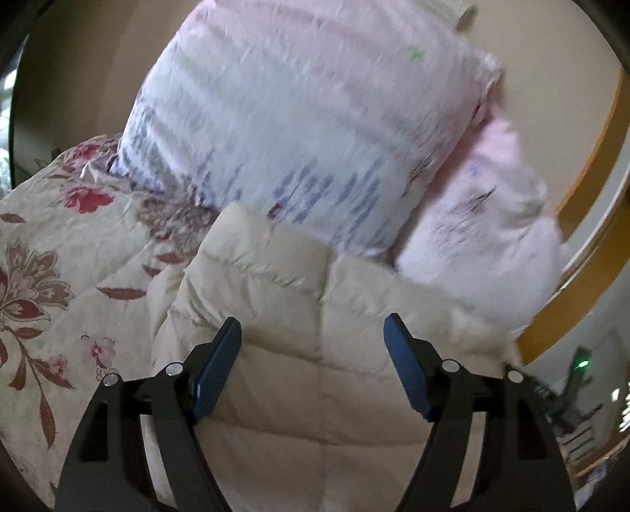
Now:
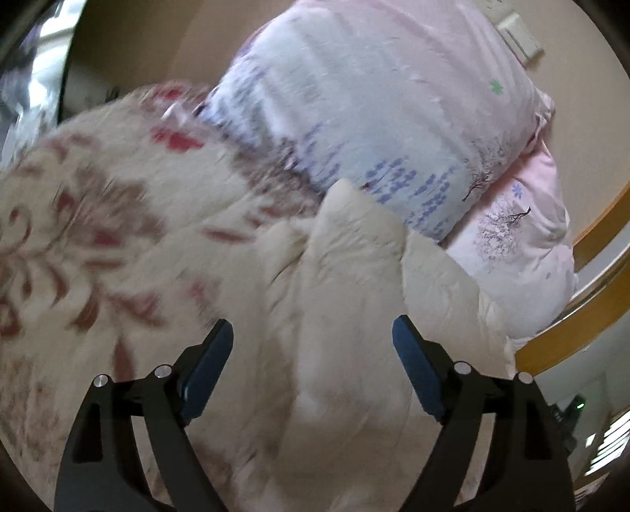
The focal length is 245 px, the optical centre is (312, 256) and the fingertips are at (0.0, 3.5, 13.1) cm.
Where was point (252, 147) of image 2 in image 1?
[159, 191]
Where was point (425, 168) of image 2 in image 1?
[342, 170]
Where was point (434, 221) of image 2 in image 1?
[371, 229]
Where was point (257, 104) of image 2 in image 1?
[153, 146]
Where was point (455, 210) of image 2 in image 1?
[394, 209]
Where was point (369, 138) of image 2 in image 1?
[267, 152]
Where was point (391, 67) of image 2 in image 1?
[278, 66]
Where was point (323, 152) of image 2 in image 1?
[220, 180]
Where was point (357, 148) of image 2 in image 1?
[257, 167]
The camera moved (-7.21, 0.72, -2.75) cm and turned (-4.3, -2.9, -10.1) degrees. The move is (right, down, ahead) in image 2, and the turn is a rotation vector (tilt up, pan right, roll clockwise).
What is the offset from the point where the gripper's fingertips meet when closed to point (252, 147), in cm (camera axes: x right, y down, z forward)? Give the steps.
In image 1: (159, 191)
Lens distortion: too large to triangulate
Depth by eye: about 25.1 cm
Right of the camera: about -6.7 cm
Down from the camera: about -12.2 cm
Offset = (right, down, depth) - fingertips = (-6.7, -12.2, 25.1) - (0.0, 3.5, 13.1) = (-6.7, -15.7, 12.0) cm
Between the fingers? no
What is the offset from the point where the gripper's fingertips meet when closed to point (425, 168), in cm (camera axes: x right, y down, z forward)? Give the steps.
In image 1: (342, 170)
Lens distortion: too large to triangulate
Depth by eye: about 24.5 cm
Right of the camera: about 12.8 cm
Down from the camera: about -10.0 cm
Offset = (right, down, depth) - fingertips = (12.8, -10.0, 24.5) - (0.0, 3.5, 13.1) = (12.8, -13.5, 11.4) cm
Between the fingers? no
